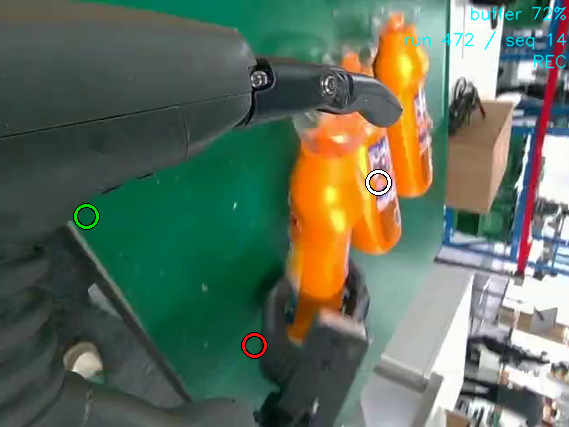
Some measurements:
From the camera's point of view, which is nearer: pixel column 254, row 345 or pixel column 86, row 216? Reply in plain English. Pixel column 86, row 216 is closest.
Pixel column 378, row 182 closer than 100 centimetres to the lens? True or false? True.
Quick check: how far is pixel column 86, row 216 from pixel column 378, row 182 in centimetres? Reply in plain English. They're about 36 centimetres apart.
